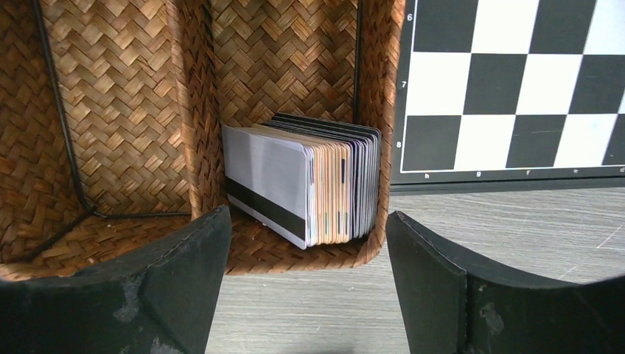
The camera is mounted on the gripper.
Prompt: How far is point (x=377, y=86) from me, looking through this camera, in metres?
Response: 0.161 m

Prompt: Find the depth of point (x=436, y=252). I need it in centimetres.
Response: 9.1 cm

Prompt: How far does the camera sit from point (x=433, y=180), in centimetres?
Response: 20.4 cm

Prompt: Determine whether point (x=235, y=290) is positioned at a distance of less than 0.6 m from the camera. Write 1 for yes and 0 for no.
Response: 1

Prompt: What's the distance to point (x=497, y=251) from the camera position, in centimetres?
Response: 27.6 cm

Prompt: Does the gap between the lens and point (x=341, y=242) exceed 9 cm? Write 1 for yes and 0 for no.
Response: 1

